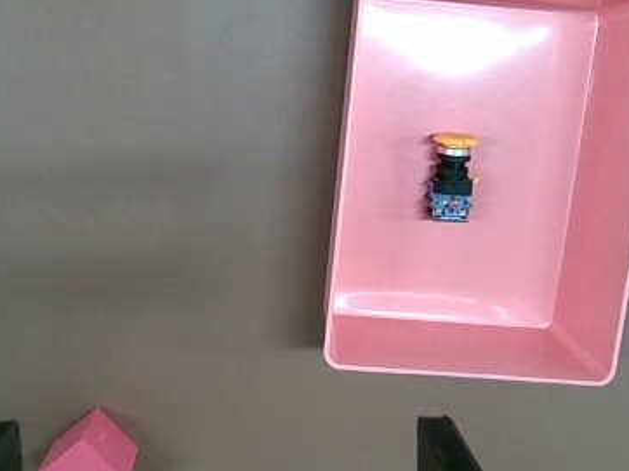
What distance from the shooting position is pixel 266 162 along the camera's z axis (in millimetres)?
617

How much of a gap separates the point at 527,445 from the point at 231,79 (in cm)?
46.7

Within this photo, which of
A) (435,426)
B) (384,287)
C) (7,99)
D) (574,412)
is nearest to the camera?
(435,426)

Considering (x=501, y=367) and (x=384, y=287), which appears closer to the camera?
(x=501, y=367)

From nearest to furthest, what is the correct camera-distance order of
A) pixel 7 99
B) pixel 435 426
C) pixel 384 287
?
1. pixel 435 426
2. pixel 7 99
3. pixel 384 287

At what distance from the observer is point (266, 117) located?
60.7 cm

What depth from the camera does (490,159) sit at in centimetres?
63.1

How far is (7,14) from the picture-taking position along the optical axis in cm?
56.5

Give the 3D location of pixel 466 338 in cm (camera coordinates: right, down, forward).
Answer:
(13.9, 9.4, 64.2)

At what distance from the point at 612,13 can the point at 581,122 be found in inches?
3.91

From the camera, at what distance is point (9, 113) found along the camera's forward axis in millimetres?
587

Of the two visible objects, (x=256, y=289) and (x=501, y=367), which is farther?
(x=256, y=289)

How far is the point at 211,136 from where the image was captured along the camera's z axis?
0.607 meters

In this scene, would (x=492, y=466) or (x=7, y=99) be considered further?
(x=492, y=466)

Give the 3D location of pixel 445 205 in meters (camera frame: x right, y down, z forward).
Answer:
(0.116, -0.027, 0.608)

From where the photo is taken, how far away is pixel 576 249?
0.640 m

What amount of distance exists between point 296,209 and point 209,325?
0.464 feet

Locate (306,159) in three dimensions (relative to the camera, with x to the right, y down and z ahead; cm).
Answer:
(-0.8, -7.1, 61.9)

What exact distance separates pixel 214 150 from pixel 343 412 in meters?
0.289

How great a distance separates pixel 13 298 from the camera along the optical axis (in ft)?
2.066

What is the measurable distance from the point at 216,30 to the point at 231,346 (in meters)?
0.300

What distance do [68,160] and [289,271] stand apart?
230 millimetres

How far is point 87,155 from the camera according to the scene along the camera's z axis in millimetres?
602
